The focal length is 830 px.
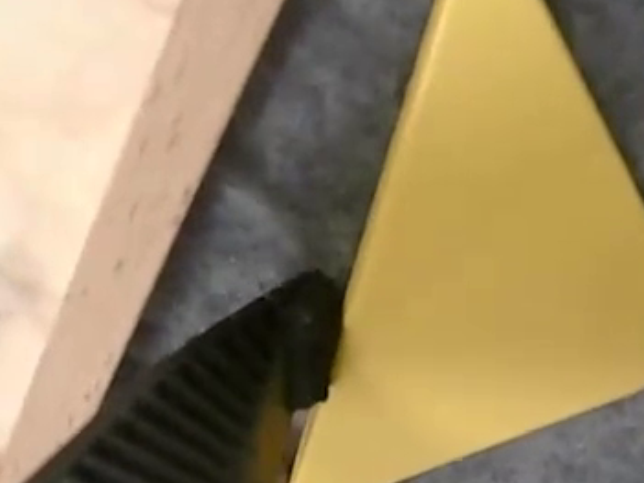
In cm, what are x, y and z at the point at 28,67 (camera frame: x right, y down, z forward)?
(-7.7, -4.6, 22.2)

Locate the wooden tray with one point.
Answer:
(237, 39)

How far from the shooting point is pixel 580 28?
0.668 feet

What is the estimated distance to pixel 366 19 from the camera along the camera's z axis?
20.8cm

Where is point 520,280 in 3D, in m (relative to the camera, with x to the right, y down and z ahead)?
(0.056, 0.011, 0.235)

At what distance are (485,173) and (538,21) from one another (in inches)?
1.69

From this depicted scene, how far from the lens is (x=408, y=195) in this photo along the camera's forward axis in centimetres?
22.3

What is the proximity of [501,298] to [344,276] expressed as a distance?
47 millimetres

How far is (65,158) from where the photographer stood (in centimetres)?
23.5

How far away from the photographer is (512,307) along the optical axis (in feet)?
0.787

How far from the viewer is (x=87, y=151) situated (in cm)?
23.3

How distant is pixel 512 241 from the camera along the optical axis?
22.9 centimetres

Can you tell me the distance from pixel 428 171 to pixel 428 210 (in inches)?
0.46

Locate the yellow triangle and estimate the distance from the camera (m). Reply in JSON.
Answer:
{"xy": [512, 224], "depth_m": 0.226}

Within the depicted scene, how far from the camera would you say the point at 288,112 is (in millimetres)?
225

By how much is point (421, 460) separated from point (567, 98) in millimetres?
130
